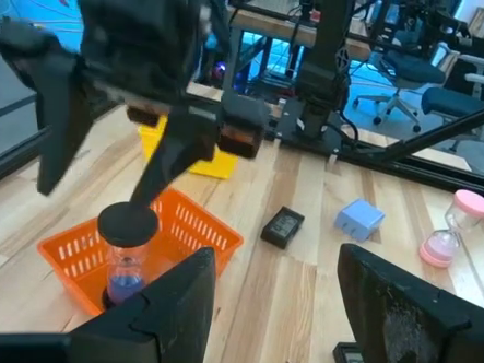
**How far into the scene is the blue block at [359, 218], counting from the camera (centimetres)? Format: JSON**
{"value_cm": 47.8}

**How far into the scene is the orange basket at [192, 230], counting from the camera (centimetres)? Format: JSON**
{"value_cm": 38.9}

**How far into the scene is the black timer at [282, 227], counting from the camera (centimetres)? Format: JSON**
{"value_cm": 44.8}

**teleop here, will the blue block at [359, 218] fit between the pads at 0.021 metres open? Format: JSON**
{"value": false}

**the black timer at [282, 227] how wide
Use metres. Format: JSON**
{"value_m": 0.035}

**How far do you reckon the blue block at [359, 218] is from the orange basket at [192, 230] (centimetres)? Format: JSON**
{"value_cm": 22.9}

